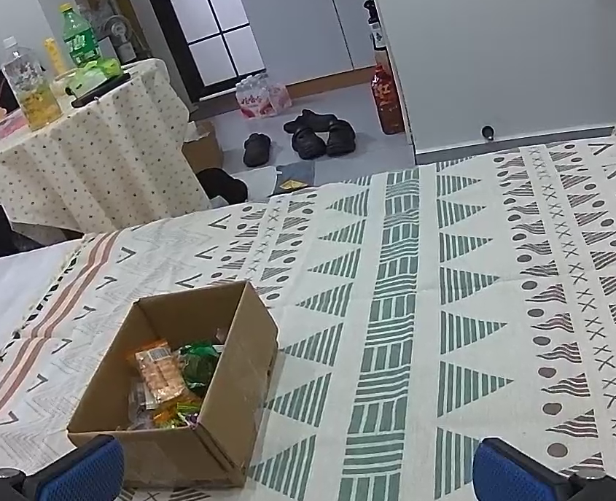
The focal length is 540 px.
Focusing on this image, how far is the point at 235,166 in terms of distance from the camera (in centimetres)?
237.8

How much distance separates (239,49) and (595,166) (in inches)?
119.26

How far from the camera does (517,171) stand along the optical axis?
0.772m

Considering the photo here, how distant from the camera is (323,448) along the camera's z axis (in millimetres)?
465

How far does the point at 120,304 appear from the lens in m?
0.817

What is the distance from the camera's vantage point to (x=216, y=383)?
442 millimetres

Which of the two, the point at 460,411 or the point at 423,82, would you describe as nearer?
the point at 460,411

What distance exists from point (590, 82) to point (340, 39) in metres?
1.529

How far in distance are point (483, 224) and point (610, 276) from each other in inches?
7.74

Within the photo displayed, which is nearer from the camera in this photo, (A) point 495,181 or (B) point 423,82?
(A) point 495,181

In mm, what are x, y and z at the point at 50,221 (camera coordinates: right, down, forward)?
(-593, -78, 1162)

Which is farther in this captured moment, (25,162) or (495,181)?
(25,162)

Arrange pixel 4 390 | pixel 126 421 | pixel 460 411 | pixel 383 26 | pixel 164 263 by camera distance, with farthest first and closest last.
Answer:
pixel 383 26, pixel 164 263, pixel 4 390, pixel 126 421, pixel 460 411

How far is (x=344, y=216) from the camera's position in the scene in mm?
825

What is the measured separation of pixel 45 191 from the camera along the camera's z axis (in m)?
1.133

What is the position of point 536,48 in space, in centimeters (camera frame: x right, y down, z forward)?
(73.0, -66.5, 156.4)

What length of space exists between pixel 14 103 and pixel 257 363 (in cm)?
132.6

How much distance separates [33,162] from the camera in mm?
1083

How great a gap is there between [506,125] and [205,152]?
50.29 inches

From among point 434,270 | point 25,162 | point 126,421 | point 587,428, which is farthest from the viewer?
point 25,162

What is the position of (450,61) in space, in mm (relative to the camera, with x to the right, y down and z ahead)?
(465, -625, 1670)

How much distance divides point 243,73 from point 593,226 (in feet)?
10.306

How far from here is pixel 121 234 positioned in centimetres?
102.0
